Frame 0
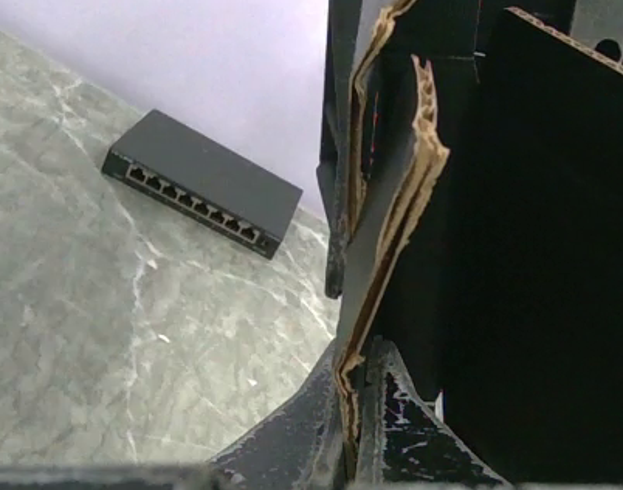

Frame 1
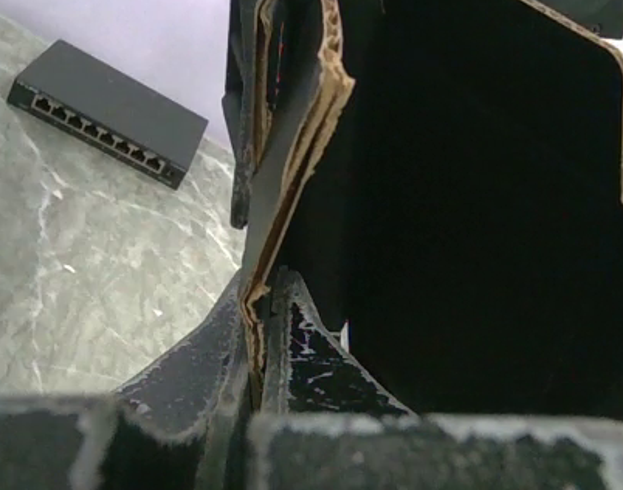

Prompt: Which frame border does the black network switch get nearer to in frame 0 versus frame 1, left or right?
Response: right

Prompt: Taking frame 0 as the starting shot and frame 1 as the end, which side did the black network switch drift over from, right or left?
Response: right

